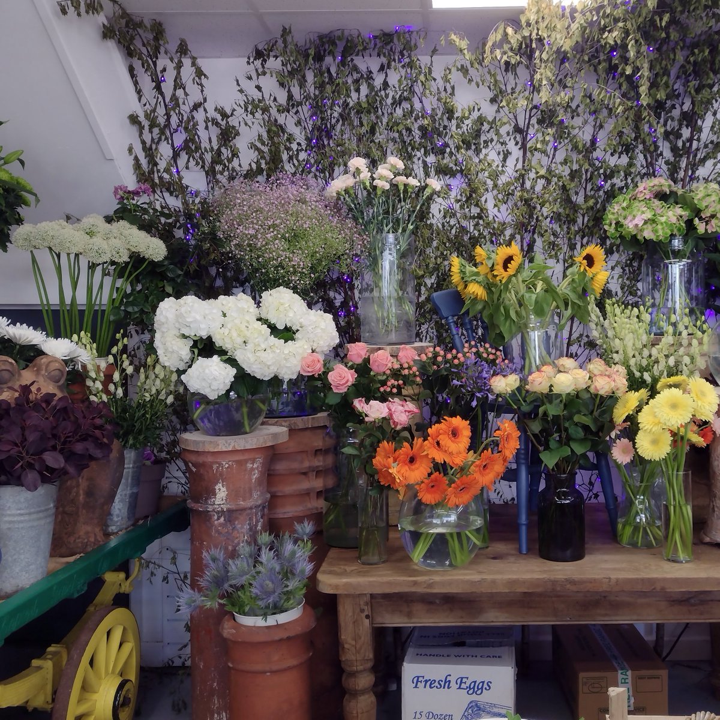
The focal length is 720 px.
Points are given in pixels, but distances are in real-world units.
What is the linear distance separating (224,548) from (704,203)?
6.20 feet

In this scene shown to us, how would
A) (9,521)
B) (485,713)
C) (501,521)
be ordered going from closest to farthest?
(9,521) < (485,713) < (501,521)

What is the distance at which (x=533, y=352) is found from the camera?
2.25 m

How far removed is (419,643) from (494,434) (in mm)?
778

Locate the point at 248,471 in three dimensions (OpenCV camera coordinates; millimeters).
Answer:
(-315, 314, 2023)

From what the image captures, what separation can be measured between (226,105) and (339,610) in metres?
2.05

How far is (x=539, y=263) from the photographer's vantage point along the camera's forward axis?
2242mm

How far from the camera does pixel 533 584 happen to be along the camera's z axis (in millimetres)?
1887

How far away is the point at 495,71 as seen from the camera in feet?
9.18

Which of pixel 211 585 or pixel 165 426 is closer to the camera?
pixel 211 585

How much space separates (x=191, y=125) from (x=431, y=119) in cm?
97

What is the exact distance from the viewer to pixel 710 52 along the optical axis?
2.70 meters

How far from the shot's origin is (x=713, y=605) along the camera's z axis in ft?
6.32

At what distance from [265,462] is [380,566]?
0.44m

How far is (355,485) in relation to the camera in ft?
7.43

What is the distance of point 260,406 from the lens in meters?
2.08

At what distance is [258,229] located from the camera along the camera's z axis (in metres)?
2.40

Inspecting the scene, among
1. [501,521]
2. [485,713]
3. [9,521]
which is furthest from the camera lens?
[501,521]

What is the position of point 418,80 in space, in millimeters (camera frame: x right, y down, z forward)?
(229, -1094, 2812)

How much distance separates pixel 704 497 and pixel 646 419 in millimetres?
568

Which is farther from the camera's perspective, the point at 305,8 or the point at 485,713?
the point at 305,8

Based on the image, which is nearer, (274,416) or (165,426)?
(274,416)

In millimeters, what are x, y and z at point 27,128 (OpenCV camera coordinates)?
(-1244, -867, 2691)
